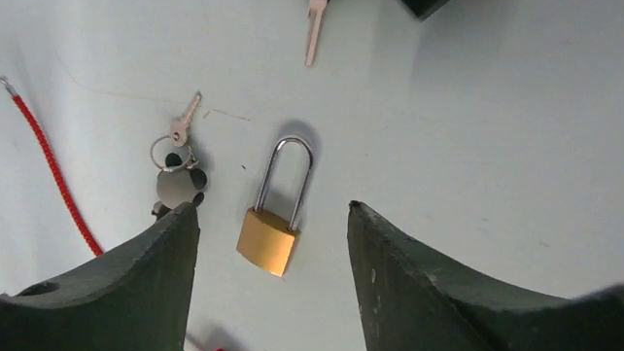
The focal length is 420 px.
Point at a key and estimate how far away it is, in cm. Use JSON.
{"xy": [181, 122], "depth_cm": 23.9}
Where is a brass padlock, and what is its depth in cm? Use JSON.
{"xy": [269, 233], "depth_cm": 21.2}
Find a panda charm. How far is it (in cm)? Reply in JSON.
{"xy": [181, 185], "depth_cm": 23.3}
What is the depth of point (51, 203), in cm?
33.4
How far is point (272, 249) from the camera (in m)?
0.214
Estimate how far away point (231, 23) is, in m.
0.206
